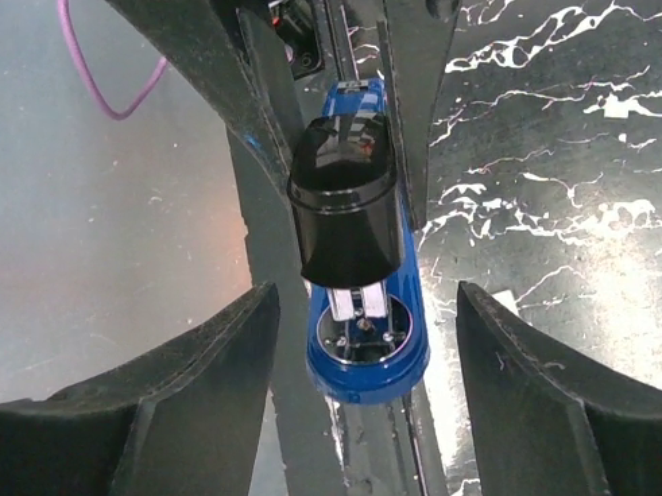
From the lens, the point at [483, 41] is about forty-three centimetres away.
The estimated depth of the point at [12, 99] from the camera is sixty-two centimetres.
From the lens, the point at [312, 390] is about forty-seven centimetres away.
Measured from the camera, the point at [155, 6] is ten centimetres away.
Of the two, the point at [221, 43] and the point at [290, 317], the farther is the point at [290, 317].
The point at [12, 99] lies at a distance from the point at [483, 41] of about fifty-two centimetres.
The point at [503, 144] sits forty-two centimetres from the camera.
